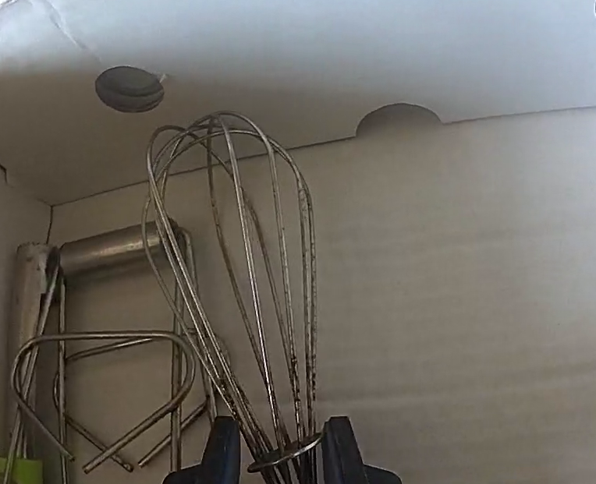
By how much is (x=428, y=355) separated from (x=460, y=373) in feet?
0.04

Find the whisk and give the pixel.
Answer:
[235,254]

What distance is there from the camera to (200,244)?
16.6 cm

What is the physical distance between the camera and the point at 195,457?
0.449ft

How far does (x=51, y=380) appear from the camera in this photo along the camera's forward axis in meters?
0.16

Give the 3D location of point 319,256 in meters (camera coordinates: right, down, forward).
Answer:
(0.007, 0.005, 0.151)

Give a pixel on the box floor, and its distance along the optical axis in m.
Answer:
(563, 332), 0.122 m

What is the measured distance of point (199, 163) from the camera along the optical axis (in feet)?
0.58

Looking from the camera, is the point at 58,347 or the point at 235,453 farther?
the point at 58,347

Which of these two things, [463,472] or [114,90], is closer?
[463,472]

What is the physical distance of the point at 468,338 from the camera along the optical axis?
13.0 centimetres

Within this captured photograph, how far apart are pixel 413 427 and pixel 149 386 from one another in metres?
0.09

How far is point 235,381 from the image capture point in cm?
14.1

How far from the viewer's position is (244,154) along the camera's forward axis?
0.17 m

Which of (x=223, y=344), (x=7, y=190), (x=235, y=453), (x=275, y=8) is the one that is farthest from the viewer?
(x=7, y=190)

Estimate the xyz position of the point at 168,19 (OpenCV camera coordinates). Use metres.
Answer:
(-0.037, -0.067, 0.128)

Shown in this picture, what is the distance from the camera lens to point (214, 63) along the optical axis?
145 millimetres

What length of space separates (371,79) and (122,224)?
10.6cm

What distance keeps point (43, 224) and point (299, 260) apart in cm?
12.9
